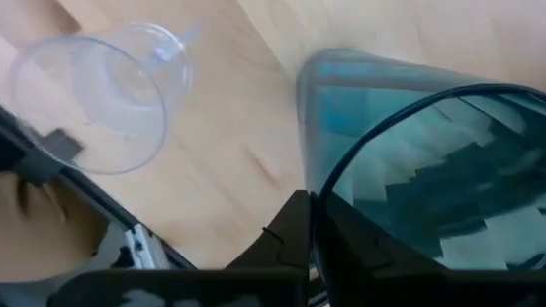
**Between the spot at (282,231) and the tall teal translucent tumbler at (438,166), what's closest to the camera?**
The spot at (282,231) is closer to the camera.

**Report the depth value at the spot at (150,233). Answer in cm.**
I'd estimate 31.1 centimeters.

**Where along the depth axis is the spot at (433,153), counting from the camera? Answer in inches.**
It's roughly 4.8 inches from the lens.

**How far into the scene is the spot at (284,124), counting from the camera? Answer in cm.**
26.1 centimeters, roughly.

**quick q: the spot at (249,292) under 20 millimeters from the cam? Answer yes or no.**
no

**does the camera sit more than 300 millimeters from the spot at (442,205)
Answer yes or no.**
no

